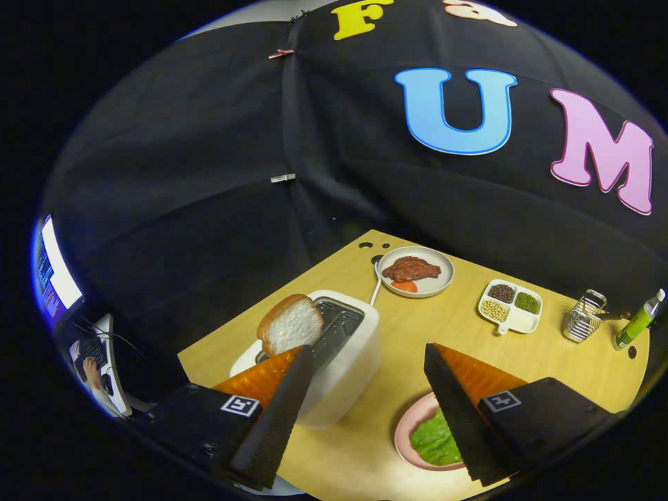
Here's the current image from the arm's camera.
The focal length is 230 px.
Pixel <296, 267> — depth (millimeters)?
Answer: ~1045 mm
Of pixel <514, 287> and pixel <345, 96>, is the latter farther from the camera? Answer yes or no.
Answer: Yes
Find the depth of pixel <520, 136>. Give it in millimeters.
Answer: ~340 mm
